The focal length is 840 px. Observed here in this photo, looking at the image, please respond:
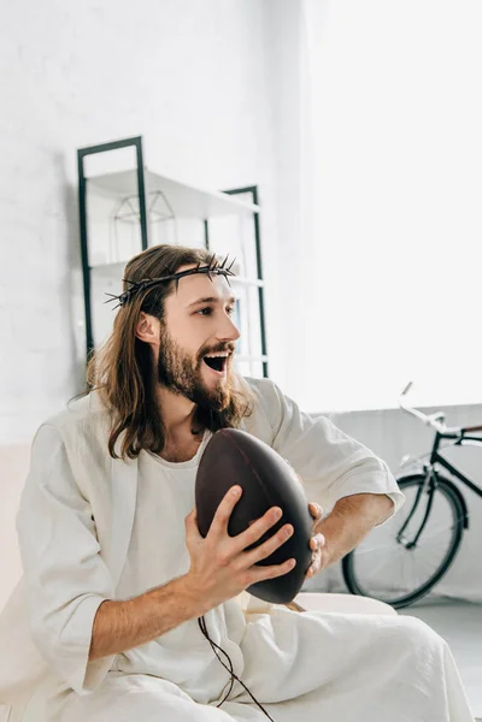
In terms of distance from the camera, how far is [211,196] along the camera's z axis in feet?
11.5

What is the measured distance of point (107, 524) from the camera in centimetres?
136

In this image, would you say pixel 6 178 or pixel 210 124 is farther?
pixel 210 124

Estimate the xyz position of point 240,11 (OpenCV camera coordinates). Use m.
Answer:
(0.00, -1.81, 4.34)

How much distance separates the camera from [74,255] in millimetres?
2992

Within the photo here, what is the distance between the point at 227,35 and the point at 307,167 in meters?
0.77

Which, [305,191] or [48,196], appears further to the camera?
[305,191]

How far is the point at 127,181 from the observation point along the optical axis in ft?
9.80

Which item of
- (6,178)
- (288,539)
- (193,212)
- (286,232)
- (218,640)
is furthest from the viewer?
(286,232)

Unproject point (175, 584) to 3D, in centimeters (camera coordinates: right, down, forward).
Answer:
(-9, 31, 117)

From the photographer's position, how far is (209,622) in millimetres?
1406

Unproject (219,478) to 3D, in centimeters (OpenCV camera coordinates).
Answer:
(-3, 16, 116)

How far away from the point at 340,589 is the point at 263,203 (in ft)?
6.49

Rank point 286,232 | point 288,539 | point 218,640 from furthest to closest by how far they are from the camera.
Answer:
1. point 286,232
2. point 218,640
3. point 288,539

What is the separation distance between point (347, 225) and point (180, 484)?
9.81ft

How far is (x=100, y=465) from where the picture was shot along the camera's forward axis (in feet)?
4.59

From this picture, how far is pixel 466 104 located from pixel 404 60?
401 millimetres

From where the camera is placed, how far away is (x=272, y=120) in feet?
14.9

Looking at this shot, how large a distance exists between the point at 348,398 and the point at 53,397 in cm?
178

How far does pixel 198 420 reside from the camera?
1560 mm

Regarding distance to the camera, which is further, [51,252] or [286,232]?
[286,232]

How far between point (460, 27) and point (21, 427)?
9.37 ft

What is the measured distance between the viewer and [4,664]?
1367mm
